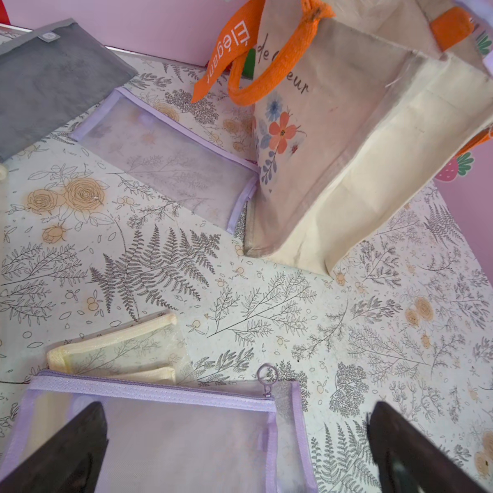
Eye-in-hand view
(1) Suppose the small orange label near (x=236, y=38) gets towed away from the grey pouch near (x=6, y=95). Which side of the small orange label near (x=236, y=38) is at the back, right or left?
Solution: left
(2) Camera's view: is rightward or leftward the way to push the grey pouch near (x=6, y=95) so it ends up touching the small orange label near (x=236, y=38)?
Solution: rightward
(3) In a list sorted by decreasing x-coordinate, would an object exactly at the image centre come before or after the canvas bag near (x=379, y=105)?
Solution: after
